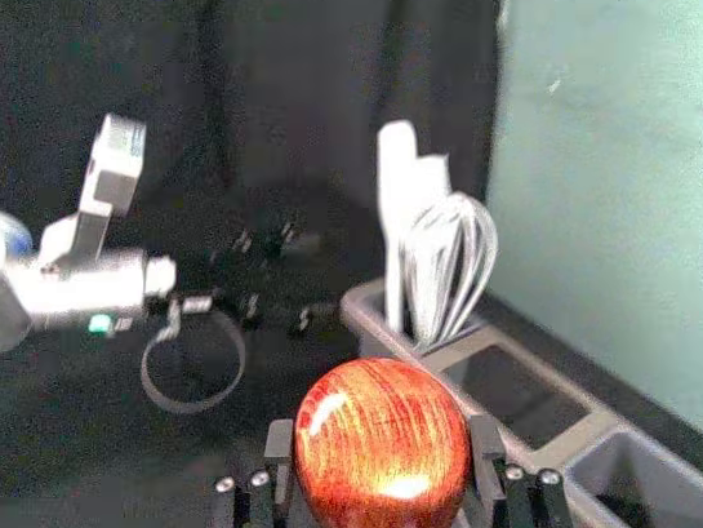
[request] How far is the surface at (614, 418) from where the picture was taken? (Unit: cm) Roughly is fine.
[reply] 24 centimeters.
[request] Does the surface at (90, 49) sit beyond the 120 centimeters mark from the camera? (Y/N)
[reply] N.
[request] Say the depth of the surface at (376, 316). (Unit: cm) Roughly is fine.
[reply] 31 centimeters.
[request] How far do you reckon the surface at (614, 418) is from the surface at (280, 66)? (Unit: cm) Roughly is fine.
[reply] 71 centimeters.
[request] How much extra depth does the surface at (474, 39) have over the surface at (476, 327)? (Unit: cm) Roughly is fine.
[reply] 53 centimeters.
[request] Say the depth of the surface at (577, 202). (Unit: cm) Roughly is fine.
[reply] 82 centimeters.
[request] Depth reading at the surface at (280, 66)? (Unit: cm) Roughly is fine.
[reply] 78 centimeters.
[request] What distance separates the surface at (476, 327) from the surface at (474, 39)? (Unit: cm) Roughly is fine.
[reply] 68 centimeters.
